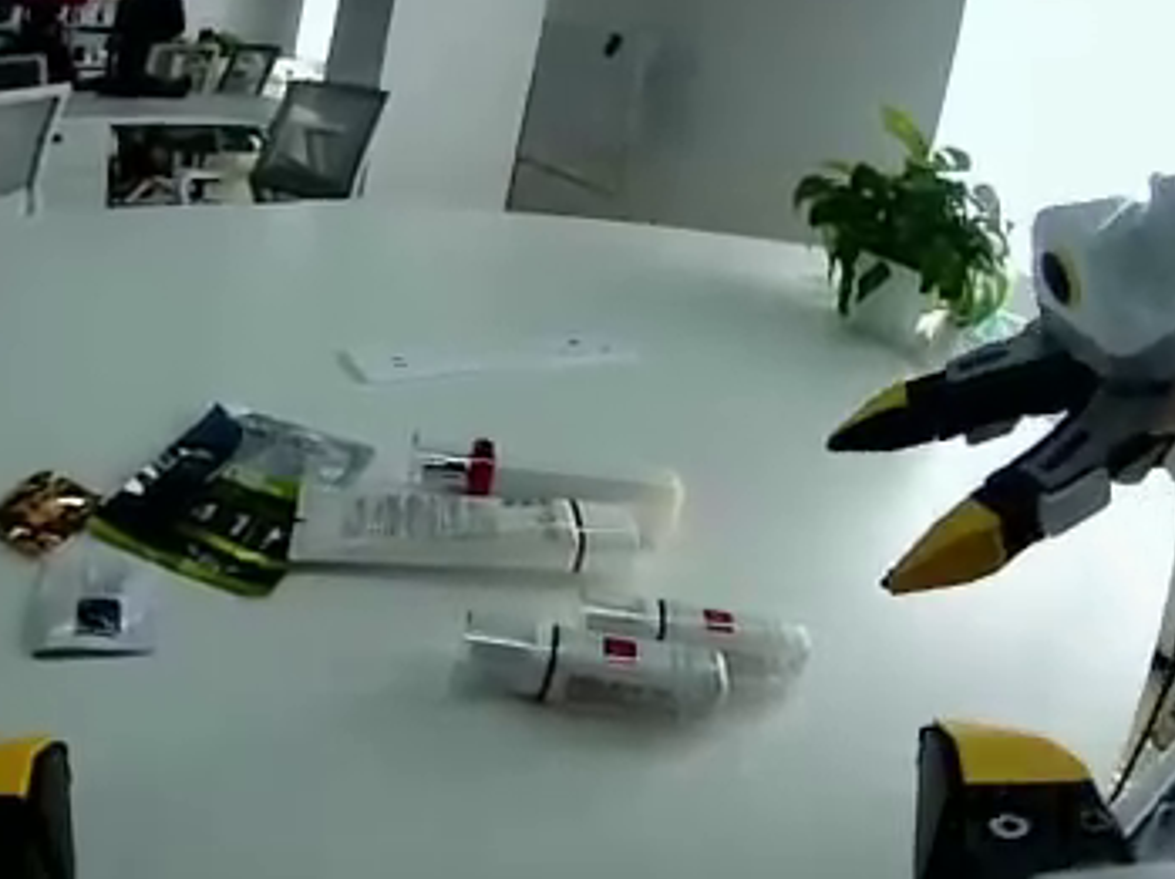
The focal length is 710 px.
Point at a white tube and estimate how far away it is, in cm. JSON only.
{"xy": [348, 523], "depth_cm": 36.5}
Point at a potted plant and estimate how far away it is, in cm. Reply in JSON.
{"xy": [917, 247], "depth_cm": 92.5}
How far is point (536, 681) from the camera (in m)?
0.294
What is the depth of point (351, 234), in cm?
93.4
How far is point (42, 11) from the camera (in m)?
3.318
